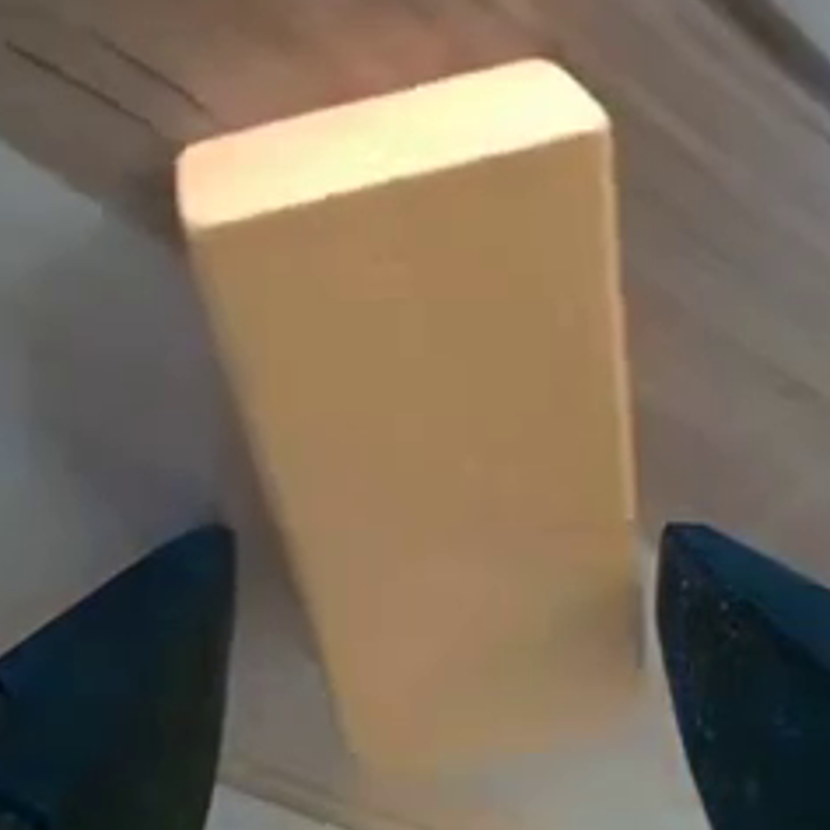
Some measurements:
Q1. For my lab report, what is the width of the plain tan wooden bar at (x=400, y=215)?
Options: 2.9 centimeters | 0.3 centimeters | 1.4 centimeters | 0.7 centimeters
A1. 2.9 centimeters

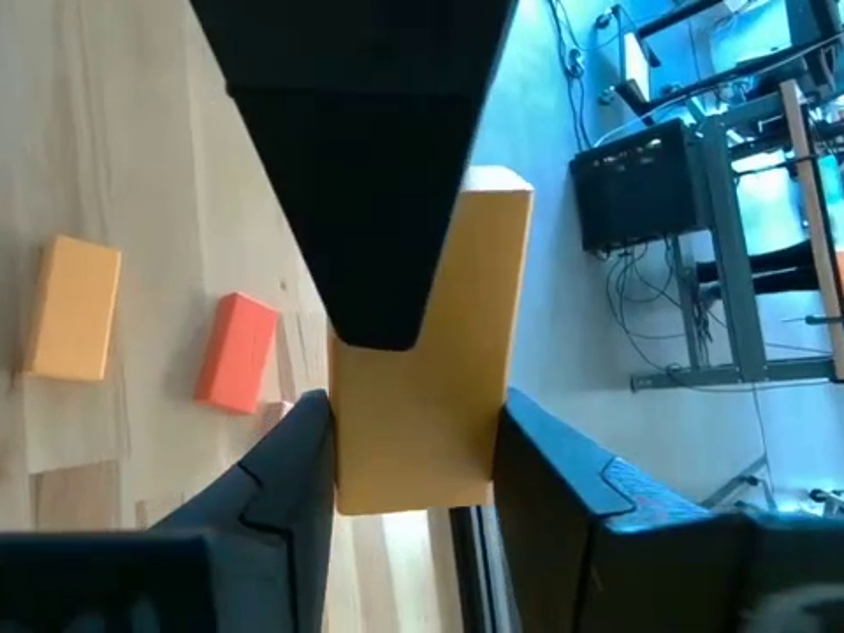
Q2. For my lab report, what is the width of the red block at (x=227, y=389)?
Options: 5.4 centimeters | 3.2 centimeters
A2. 3.2 centimeters

